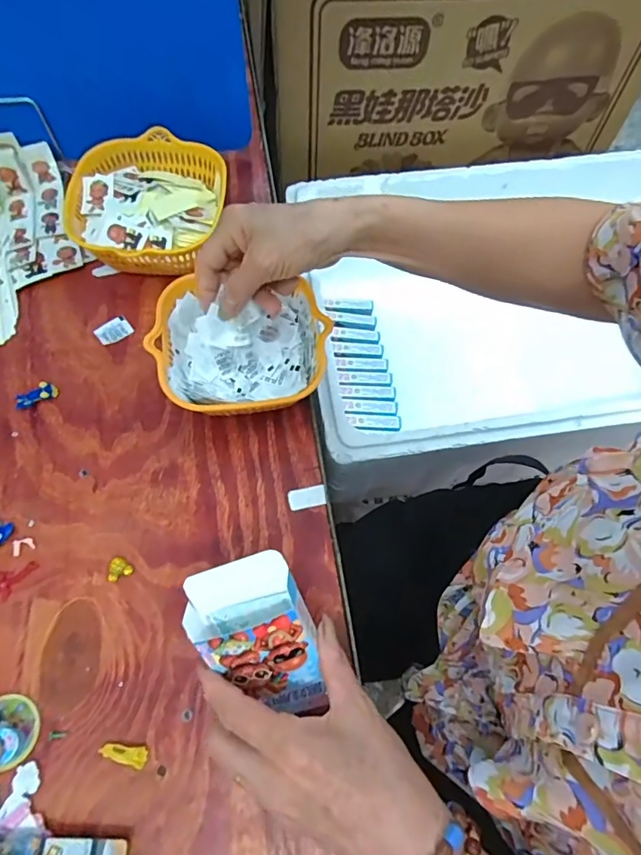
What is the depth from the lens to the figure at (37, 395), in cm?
42.8
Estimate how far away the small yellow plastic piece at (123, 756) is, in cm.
32.5
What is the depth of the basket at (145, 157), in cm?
47.5
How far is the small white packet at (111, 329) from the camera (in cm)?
46.2
